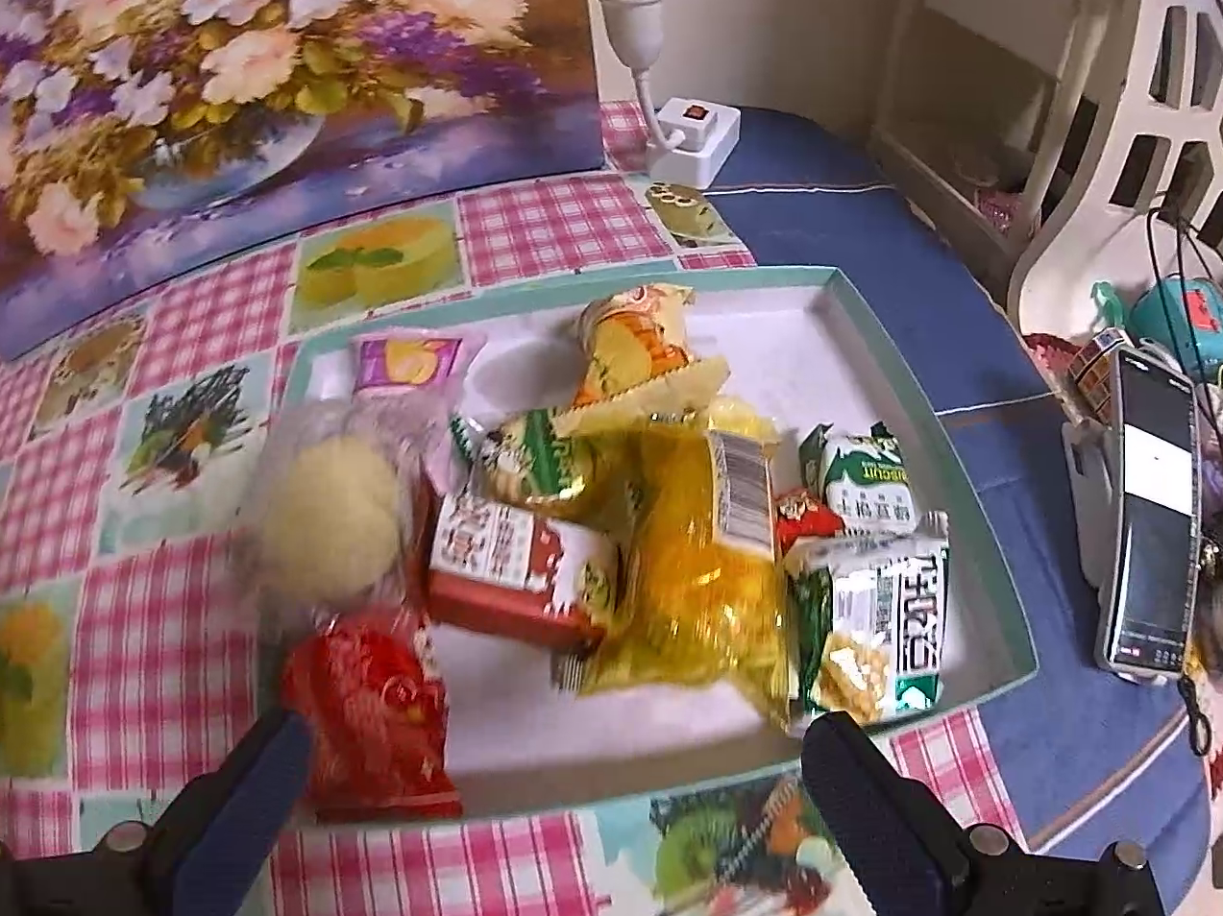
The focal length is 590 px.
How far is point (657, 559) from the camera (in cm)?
17.2
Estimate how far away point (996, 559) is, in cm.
19.3
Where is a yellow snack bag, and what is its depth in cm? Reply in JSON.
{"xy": [704, 596], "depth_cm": 16.3}
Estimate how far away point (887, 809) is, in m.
0.070
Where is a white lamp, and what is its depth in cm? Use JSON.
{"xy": [698, 158], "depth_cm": 34.5}
